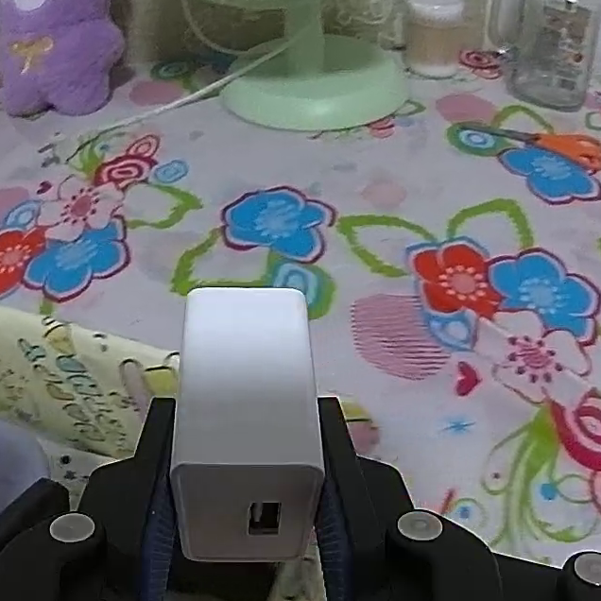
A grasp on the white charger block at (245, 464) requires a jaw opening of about 0.025 m.
